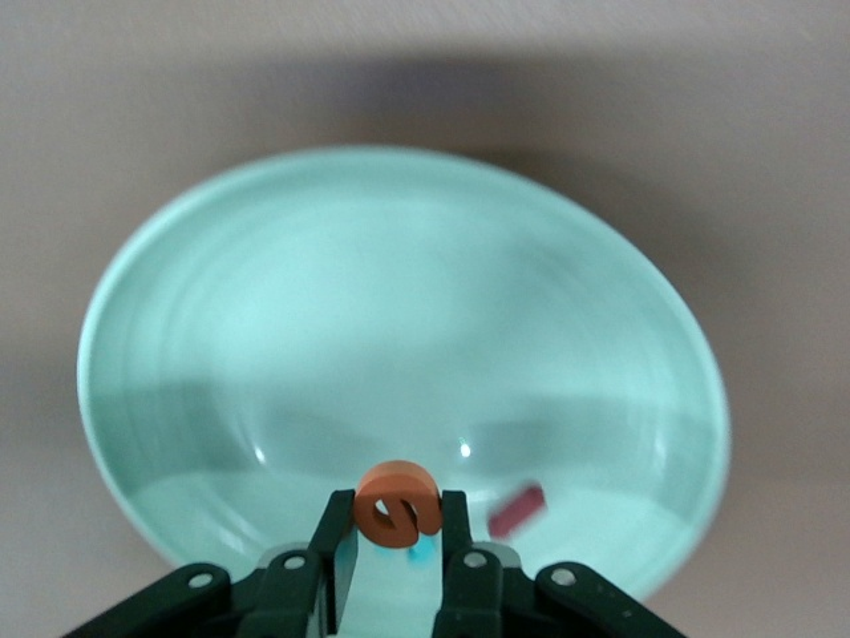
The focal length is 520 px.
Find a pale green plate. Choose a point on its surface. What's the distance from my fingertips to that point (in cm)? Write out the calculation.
Where the fingertips would meet: at (396, 519), depth ≈ 16.4 cm
Pale green plate: at (332, 313), depth ≈ 16.0 cm
Forward = object depth - fingertip depth = 16.0 - 16.4 = -0.4 cm
Right of the fingertips ≈ -2.0 cm
Down from the fingertips ≈ -6.6 cm
Distance = √(forward² + right² + down²) = √((-0.4)² + (-2.0)² + (-6.6)²) = 6.9 cm
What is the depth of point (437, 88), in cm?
13.0
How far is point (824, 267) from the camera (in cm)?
14.4
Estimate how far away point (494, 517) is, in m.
0.191
